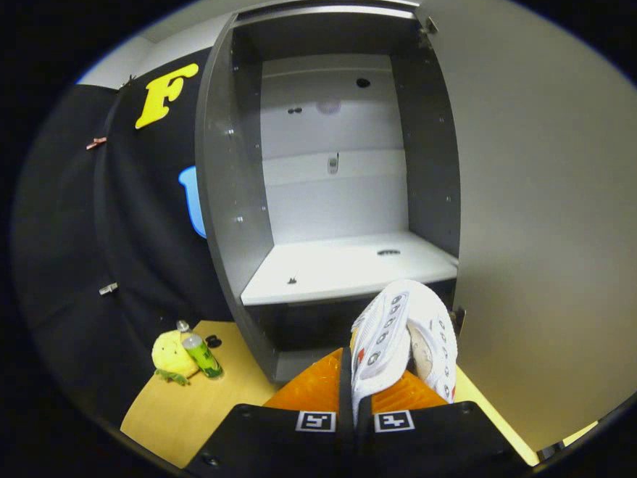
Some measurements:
the shoe cabinet located at (x=229, y=196) distance from lens: 0.325m
camera-to-small green bottle located at (x=201, y=353) distance: 0.428m
the point at (x=555, y=299)/the point at (x=219, y=370) closer to camera: the point at (x=555, y=299)
depth at the point at (x=367, y=116): 0.500m
the point at (x=355, y=410) observed depth: 0.070m
the point at (x=219, y=370) to the shoe cabinet located at (x=229, y=196) straight line: 0.468m
the point at (x=348, y=315) depth (from camera): 0.509m
